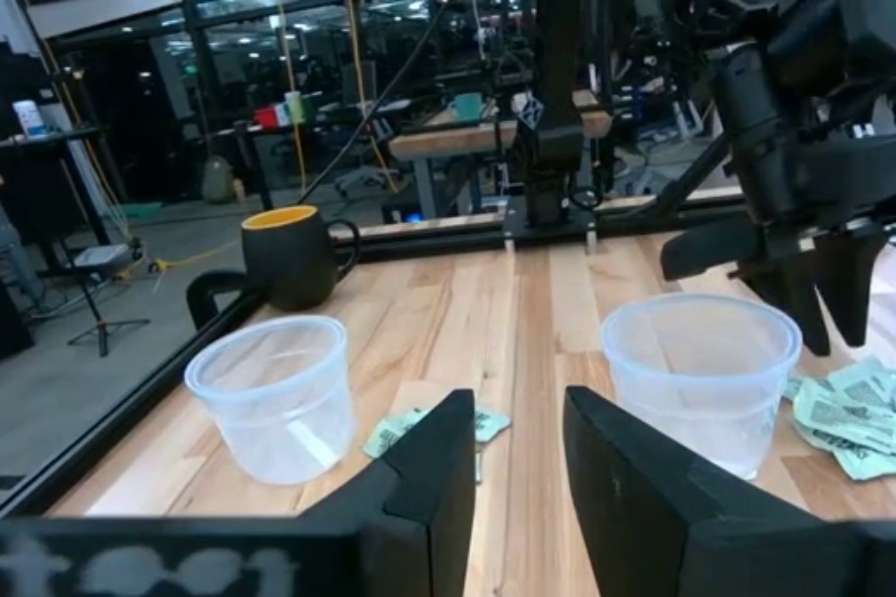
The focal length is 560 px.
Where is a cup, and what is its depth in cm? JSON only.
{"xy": [701, 351], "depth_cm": 32.9}
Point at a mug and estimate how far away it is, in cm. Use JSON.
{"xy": [294, 270], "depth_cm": 62.3}
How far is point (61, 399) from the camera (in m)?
2.50
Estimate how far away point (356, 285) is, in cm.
71.2
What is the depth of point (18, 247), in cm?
326.4
